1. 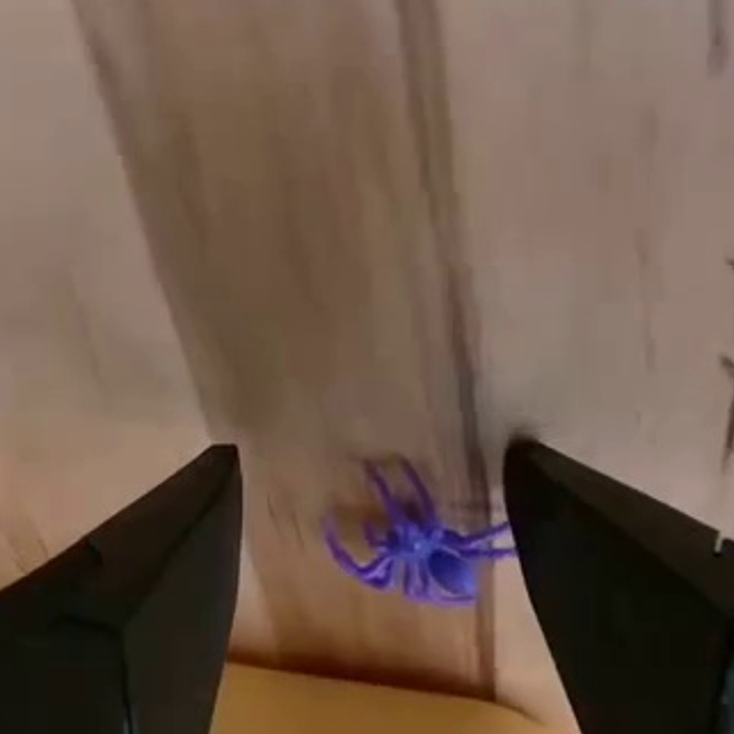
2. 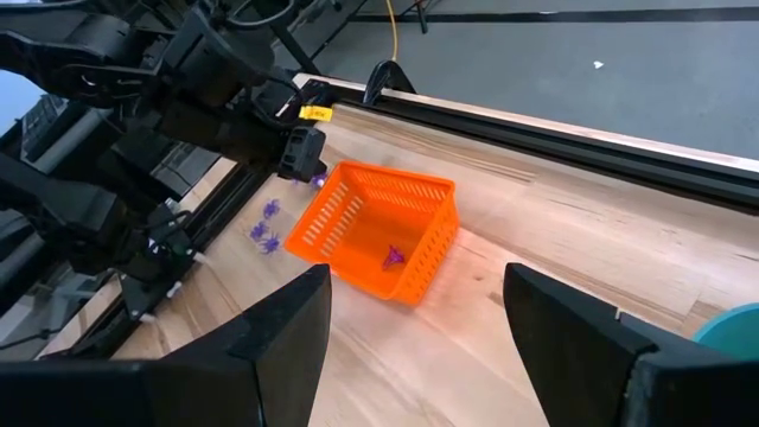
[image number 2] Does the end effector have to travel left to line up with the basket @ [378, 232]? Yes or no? Yes
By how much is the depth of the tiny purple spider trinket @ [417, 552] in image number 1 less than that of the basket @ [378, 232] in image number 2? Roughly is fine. 0.29 m
